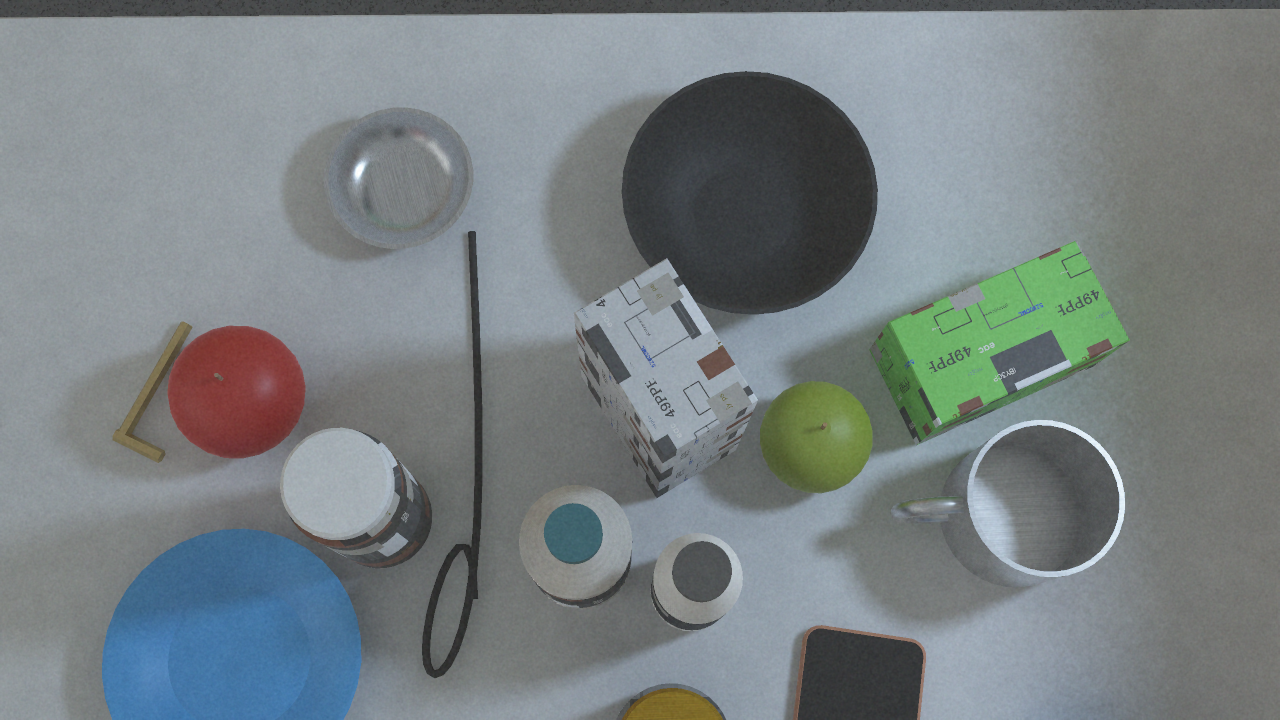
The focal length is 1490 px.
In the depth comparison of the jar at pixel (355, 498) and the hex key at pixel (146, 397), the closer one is the jar.
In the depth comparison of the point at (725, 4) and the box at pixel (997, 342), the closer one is the box at pixel (997, 342).
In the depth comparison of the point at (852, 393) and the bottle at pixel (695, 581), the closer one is the bottle at pixel (695, 581).
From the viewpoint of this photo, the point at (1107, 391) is 36.2 inches away.
